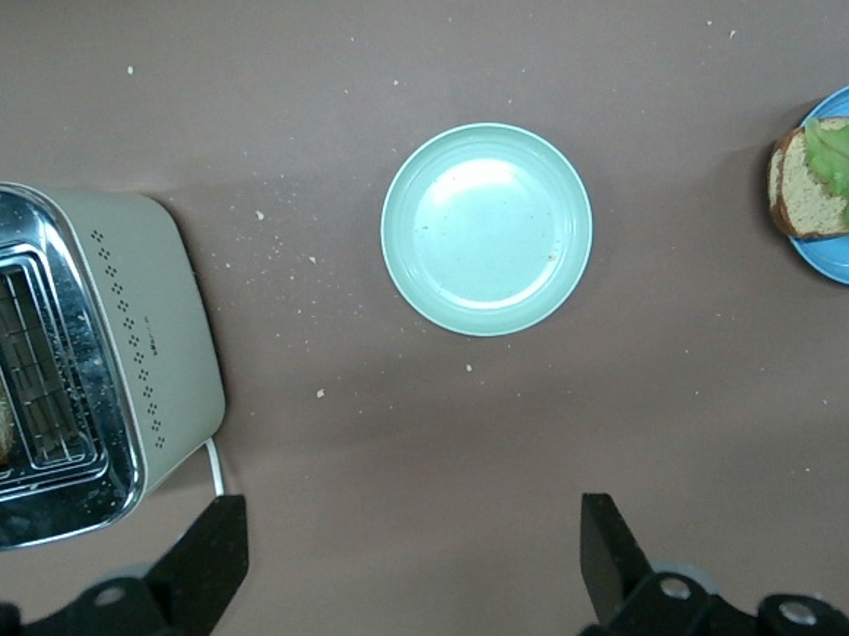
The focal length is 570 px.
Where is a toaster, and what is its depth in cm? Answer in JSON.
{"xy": [104, 386], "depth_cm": 38.2}
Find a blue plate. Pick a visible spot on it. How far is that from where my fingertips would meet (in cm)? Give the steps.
Where the fingertips would meet: at (416, 505), depth: about 16.4 cm
Blue plate: at (487, 222), depth: about 55.2 cm
Ahead = object depth - fingertip depth = 55.2 - 16.4 = 38.8 cm
Right of the fingertips: about 4.5 cm
Down from the fingertips: about -12.9 cm
Total distance = sqrt(ahead^2 + right^2 + down^2) = sqrt(38.8^2 + 4.5^2 + (-12.9)^2) = 41.1 cm
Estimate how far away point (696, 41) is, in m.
0.542
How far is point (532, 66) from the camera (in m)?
0.540
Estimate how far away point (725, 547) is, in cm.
60.8
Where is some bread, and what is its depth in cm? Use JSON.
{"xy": [805, 211], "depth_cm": 52.0}
